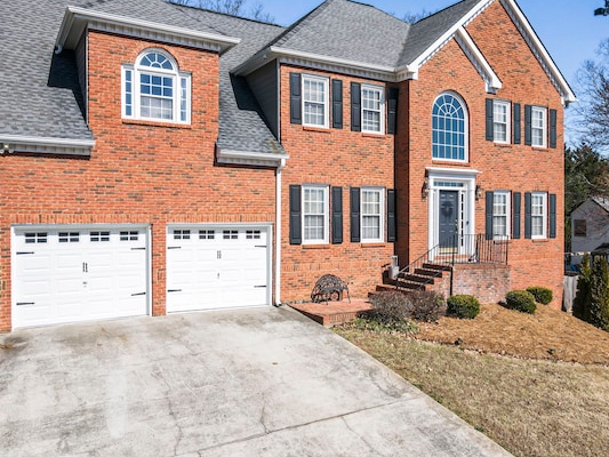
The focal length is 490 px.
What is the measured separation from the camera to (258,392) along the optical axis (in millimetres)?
8369

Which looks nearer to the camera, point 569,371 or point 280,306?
point 569,371

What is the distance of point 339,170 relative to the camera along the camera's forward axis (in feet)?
48.6

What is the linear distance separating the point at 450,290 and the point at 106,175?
9919 millimetres

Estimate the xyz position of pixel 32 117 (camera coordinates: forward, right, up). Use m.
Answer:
(11.35, -6.26, 2.57)

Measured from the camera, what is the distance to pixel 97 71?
11585 mm

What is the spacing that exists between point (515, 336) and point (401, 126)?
7.22 m

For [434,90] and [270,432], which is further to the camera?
[434,90]

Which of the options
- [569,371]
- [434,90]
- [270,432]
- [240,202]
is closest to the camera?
[270,432]

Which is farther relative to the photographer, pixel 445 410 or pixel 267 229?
pixel 267 229

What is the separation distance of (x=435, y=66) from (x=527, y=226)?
7035 millimetres

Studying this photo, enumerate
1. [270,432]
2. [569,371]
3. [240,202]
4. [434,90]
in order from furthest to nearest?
[434,90] > [240,202] > [569,371] > [270,432]

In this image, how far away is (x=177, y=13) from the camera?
1273 centimetres

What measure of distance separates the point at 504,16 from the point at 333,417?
15.9 meters

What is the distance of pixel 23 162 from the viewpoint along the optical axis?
10891 mm

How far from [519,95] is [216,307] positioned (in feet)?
43.3

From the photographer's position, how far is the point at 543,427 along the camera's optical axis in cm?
783

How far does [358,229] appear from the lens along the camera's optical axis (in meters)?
15.1

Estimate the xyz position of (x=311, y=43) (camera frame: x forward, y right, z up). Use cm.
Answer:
(1483, 22, 569)

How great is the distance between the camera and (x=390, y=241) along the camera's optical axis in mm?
15759

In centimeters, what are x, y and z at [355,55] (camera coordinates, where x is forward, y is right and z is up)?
(1528, 164, 551)

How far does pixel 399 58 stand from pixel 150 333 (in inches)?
460

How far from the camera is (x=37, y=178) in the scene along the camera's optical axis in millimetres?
11011
